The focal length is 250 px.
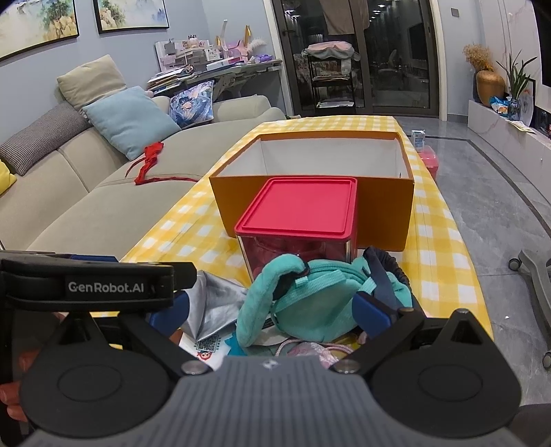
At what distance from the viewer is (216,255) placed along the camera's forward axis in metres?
0.42

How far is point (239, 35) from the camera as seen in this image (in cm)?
215.4

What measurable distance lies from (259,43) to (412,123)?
176.7cm

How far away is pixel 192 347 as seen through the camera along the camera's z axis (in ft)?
0.86

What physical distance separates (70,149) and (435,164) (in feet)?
5.85

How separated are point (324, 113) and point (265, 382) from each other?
9.061 feet

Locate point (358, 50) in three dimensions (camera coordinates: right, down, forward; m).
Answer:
(0.899, -1.870, 2.065)

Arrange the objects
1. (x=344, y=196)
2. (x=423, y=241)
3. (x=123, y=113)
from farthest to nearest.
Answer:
(x=123, y=113), (x=423, y=241), (x=344, y=196)

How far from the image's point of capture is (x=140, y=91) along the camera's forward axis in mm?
1209

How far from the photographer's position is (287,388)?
4.8 centimetres

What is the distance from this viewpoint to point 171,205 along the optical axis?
628mm

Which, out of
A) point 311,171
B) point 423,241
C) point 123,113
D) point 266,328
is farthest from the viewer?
point 123,113

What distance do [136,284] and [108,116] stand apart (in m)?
1.33

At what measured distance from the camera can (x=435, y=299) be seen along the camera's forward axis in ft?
0.87

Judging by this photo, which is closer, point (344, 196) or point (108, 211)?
point (344, 196)

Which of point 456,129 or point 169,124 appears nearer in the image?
point 169,124

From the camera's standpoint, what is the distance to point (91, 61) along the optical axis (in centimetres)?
102.6

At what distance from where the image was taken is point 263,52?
7.340 feet

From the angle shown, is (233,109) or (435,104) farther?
(435,104)

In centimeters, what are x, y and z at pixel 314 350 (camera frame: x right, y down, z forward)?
(4.3, 11.8, 23.6)

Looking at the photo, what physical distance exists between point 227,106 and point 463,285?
59.81 inches

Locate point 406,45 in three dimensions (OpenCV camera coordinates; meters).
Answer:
(1.440, -1.983, 1.930)

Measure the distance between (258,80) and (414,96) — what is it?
1743 millimetres
